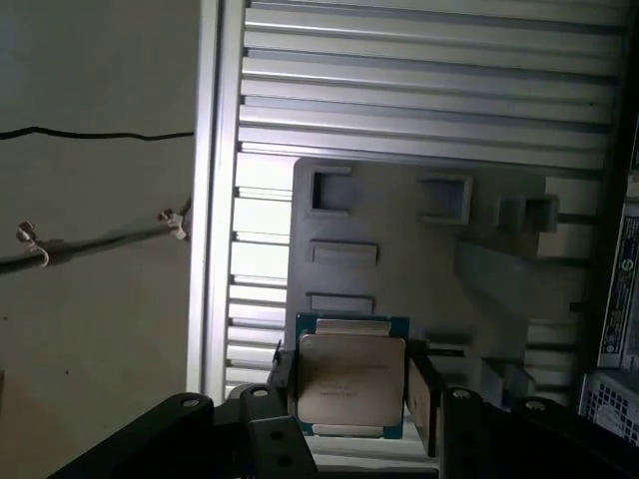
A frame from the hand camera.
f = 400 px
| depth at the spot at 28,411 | 51.0 in. |
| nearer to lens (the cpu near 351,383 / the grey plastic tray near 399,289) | The cpu. |
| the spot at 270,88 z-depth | 13.3 in. |
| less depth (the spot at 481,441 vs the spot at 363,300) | The spot at 481,441. |
